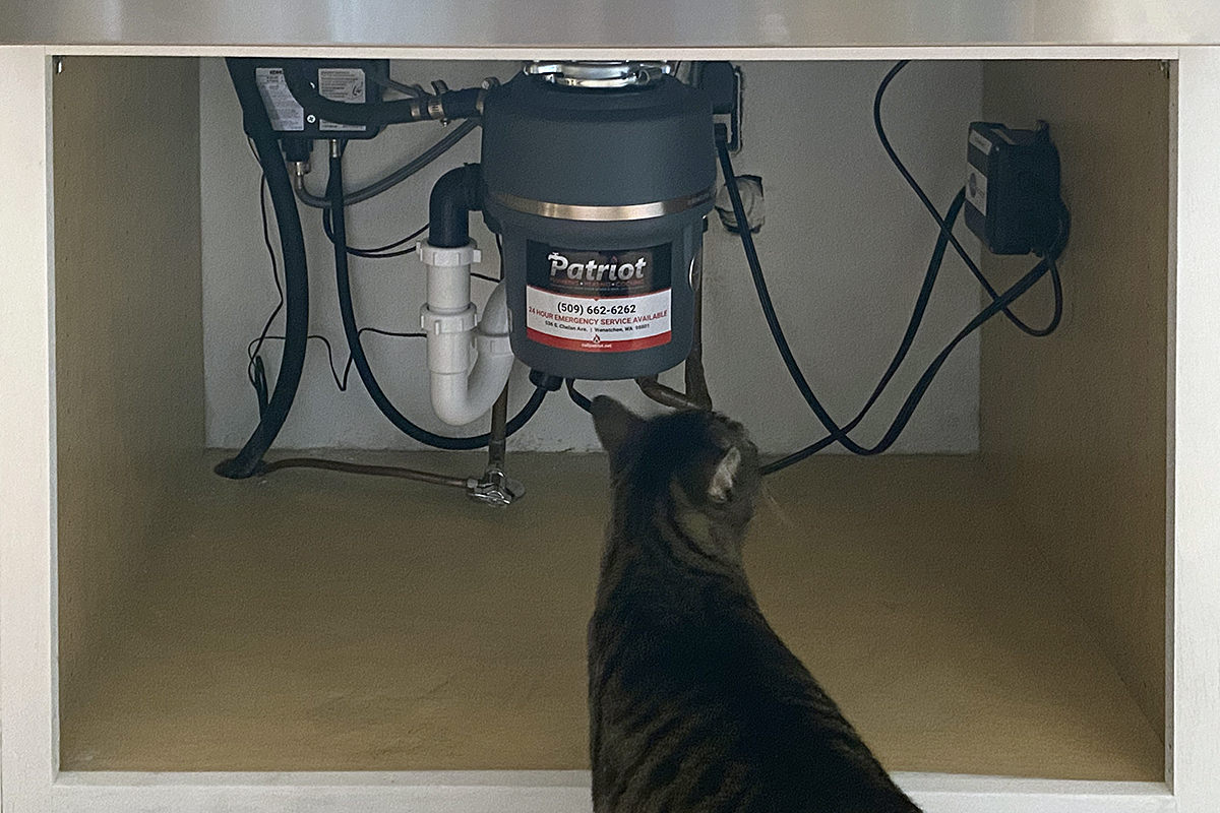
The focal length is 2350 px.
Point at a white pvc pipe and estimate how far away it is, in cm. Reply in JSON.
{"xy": [464, 337], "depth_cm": 211.5}
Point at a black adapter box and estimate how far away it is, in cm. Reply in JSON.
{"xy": [1013, 188], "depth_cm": 209.1}
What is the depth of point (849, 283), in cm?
237.4
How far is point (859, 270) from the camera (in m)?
2.37
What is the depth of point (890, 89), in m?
2.31
